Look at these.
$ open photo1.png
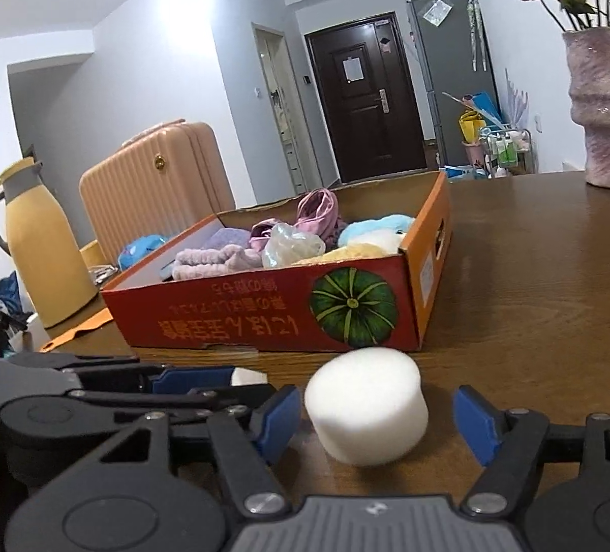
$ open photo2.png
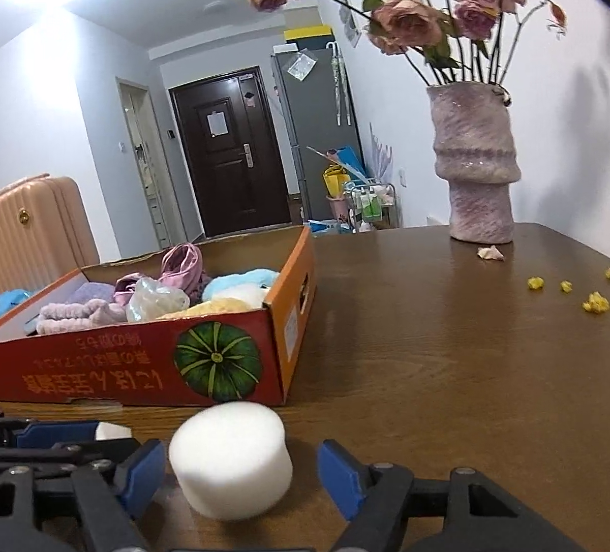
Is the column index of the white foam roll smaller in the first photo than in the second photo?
No.

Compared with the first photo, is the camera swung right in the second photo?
Yes.

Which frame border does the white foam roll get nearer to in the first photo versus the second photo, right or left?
Right.

